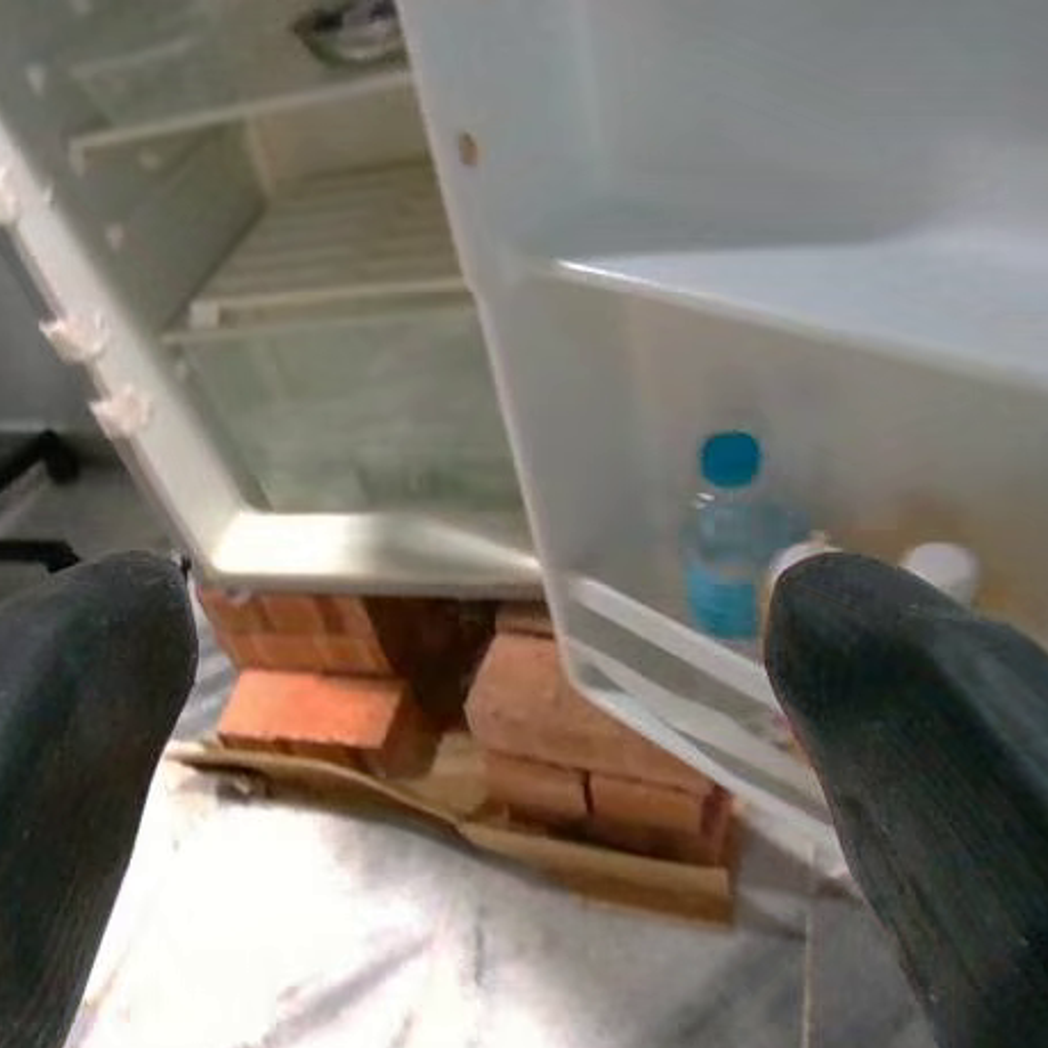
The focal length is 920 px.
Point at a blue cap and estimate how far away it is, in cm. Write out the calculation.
Location: (729, 455)
Edges: (699, 460), (759, 460)
Size in the image = 759 − 699 = 60 px
Physical size ≈ 3.3 cm
Depth = focal length × physical size / size in the image = 920 × 3.3 / 60 = 50.6 cm
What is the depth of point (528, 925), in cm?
85.6
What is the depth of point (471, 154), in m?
0.41
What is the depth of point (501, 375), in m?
0.49
